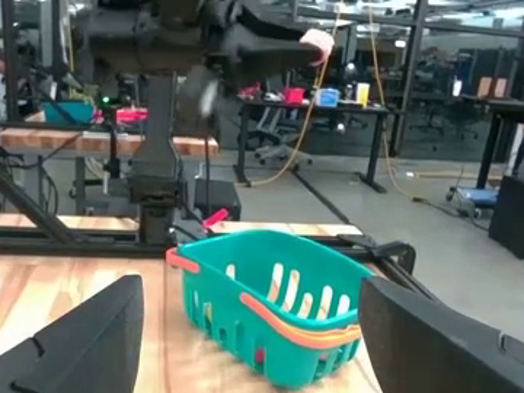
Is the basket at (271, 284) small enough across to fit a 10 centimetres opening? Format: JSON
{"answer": false}

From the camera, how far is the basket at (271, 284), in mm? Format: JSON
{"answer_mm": 635}

